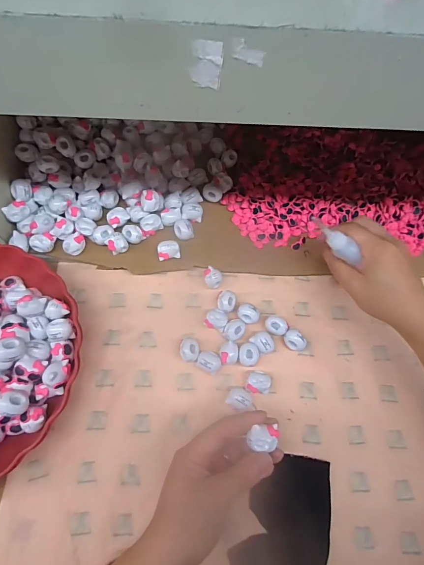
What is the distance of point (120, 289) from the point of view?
1.311 ft

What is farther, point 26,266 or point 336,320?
point 336,320

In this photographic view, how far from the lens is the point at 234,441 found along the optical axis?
1.008 feet

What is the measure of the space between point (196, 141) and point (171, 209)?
0.113 m

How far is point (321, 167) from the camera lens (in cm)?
46.1

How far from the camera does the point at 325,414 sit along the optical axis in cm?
36.1

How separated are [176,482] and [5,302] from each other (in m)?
0.242

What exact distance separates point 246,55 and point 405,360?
0.349 metres

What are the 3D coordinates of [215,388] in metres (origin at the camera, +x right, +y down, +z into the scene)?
(0.004, 0.115, 0.370)

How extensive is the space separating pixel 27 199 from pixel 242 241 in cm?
25.6

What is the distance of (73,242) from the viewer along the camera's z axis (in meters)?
0.386

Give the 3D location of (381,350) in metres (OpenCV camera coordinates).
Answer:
(0.193, 0.077, 0.386)

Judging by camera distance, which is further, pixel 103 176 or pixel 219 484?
pixel 103 176

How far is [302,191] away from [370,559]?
1.301ft

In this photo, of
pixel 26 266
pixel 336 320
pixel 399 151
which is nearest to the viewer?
pixel 26 266

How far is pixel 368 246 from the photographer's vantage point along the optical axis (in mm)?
322

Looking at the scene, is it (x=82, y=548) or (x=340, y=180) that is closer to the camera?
(x=82, y=548)

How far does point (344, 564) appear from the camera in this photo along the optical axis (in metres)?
0.311

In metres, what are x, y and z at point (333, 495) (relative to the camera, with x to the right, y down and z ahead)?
(0.118, 0.206, 0.331)

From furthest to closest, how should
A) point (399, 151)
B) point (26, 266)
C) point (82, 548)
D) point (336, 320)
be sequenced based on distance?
point (399, 151) → point (336, 320) → point (26, 266) → point (82, 548)

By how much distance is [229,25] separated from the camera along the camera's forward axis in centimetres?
17.0

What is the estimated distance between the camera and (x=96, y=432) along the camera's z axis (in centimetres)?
34.4

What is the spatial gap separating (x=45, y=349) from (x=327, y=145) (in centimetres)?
43.7
